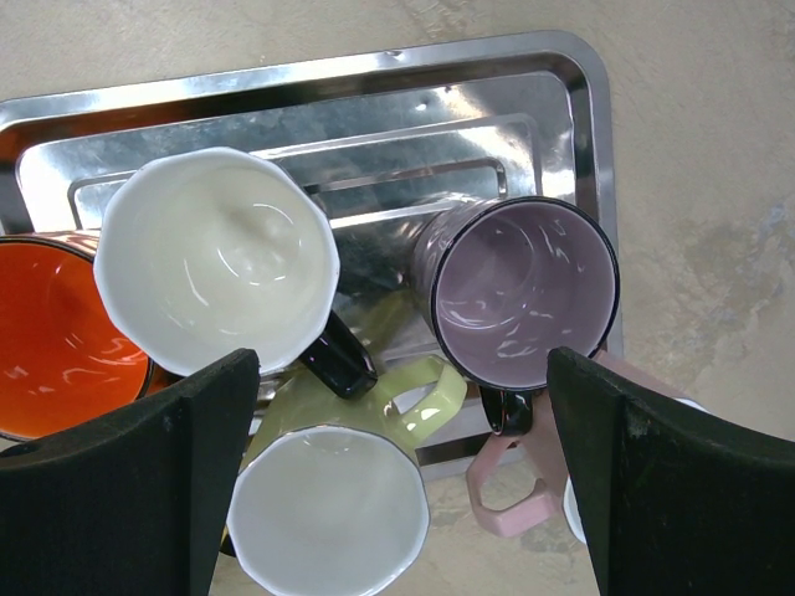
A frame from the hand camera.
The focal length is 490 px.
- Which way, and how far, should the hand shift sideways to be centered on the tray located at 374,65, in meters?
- Left by 0.016 m
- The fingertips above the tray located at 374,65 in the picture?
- No
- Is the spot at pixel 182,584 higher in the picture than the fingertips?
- No
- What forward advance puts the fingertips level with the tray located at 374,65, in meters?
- 0.184 m
